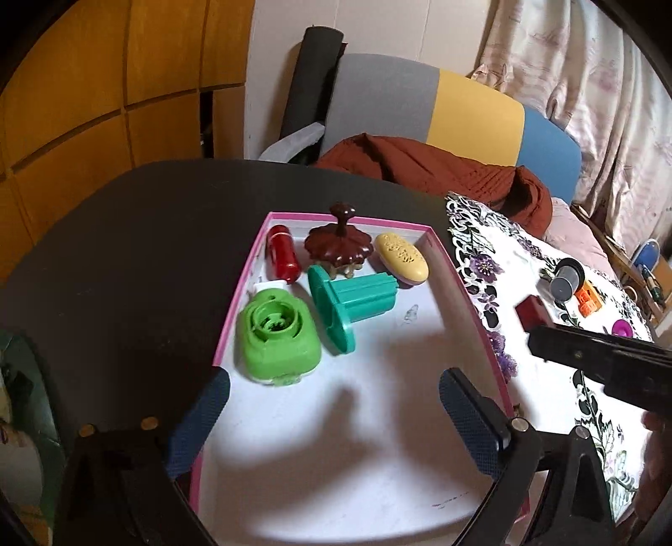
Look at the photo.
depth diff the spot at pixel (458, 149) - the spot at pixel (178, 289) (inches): 22
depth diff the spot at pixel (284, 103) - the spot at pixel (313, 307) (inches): 32
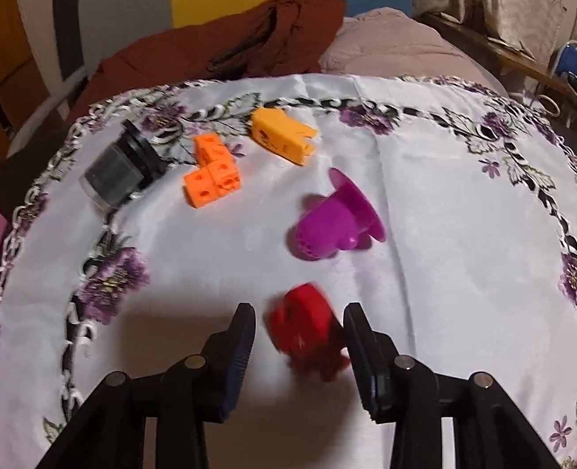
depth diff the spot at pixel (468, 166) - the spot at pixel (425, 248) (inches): 2
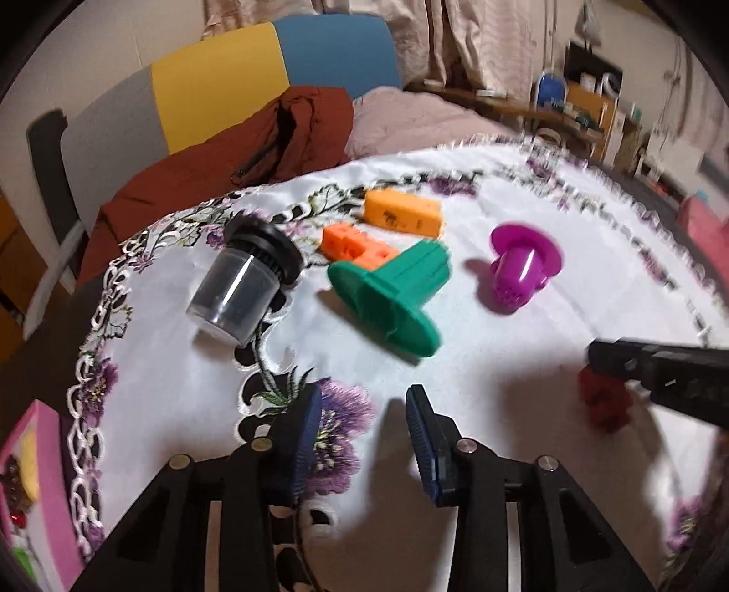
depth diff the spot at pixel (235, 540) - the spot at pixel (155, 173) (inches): -16
